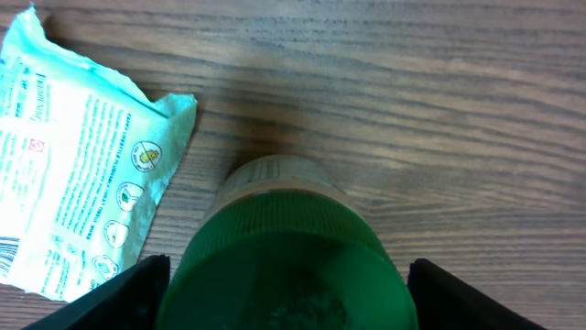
Q: Quick check: fingertips to the packet at x=94, y=141, along the approach axis, how far, in m?
A: 0.037 m
Q: pointing at the packet at x=94, y=141: required horizontal and vertical move
(Unit: m)
A: left by 0.077 m, then up by 0.031 m
